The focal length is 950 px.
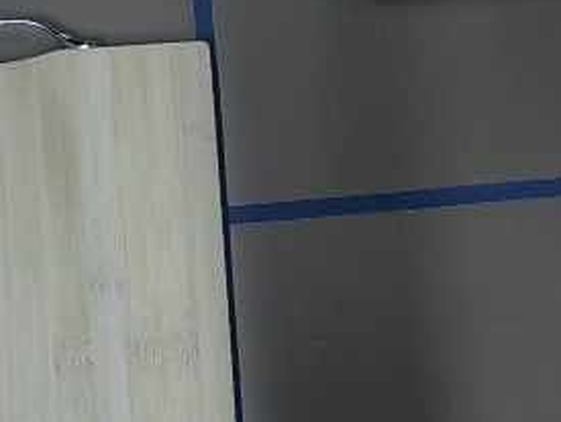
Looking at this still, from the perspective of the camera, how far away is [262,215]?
20.29 inches

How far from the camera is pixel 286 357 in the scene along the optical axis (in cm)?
52.2

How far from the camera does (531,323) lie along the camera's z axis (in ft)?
1.728

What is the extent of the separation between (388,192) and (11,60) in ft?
0.711

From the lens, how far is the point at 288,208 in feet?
1.694

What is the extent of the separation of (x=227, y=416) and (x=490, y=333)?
0.490 ft

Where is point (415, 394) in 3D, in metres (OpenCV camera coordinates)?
(0.073, 0.099, 0.527)

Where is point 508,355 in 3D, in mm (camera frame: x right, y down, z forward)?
(123, 78, 528)

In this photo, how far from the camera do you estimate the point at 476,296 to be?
52.4 centimetres

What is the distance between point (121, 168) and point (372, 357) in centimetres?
17.1

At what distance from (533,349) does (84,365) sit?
242 mm

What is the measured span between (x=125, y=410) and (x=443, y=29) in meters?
0.268

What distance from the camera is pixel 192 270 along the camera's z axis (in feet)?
1.663

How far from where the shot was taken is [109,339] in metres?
0.505

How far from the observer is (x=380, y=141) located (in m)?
0.517

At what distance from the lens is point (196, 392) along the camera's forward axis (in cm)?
51.1

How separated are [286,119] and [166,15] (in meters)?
0.087

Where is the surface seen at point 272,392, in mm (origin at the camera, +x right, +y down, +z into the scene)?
(-5, 99, 522)
